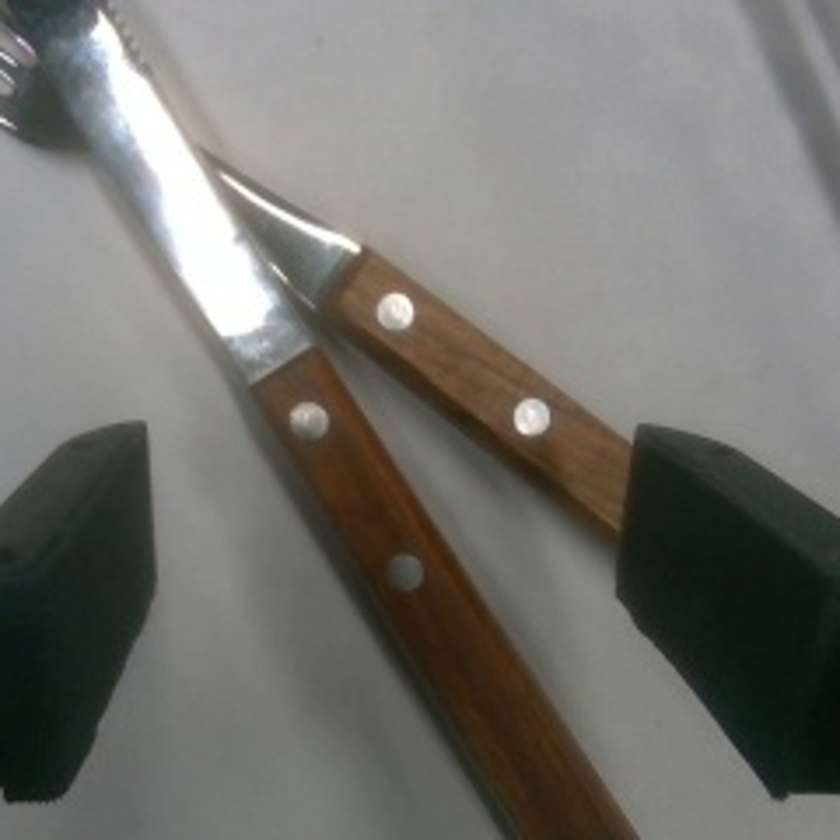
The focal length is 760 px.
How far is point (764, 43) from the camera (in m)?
0.138
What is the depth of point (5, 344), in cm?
12.8
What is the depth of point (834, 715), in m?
0.068
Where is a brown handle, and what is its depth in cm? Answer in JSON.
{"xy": [547, 796], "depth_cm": 11.7}
